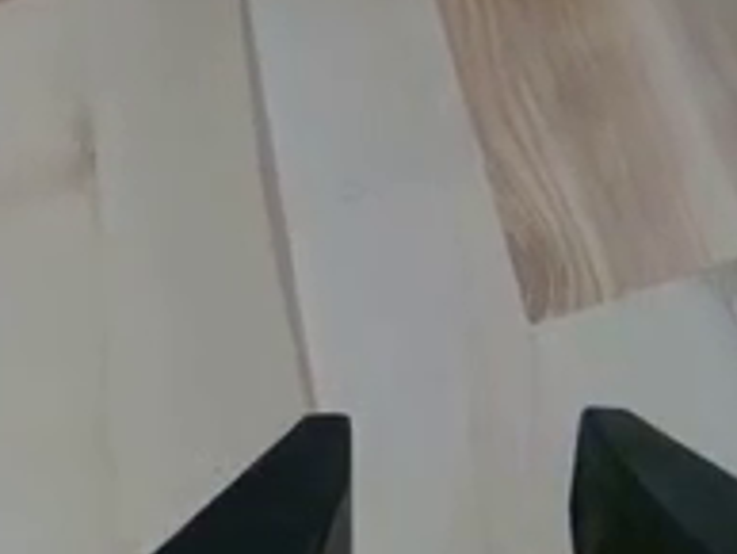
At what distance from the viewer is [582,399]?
0.223m

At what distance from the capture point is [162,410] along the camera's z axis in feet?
0.823

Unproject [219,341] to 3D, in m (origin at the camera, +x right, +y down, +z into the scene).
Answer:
(-0.031, 0.013, 0.255)

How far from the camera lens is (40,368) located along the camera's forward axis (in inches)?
10.51

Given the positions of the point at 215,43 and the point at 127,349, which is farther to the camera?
the point at 215,43

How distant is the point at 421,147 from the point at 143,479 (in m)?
0.089

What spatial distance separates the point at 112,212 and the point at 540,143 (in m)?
0.098

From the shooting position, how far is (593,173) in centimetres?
24.6

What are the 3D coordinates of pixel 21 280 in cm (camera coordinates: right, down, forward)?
(-7.9, 0.1, 28.1)

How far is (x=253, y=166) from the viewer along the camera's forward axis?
27.6 centimetres

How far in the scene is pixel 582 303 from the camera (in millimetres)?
232

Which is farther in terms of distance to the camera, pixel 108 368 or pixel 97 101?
pixel 97 101

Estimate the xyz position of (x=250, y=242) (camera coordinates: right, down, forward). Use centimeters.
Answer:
(-2.5, -0.7, 26.5)

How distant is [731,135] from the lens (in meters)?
0.240

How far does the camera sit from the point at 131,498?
0.799 ft

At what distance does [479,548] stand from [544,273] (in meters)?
0.054

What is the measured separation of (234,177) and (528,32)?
0.234ft

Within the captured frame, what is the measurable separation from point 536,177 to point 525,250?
0.017 metres

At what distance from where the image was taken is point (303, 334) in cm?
24.9

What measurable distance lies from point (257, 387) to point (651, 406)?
76 mm
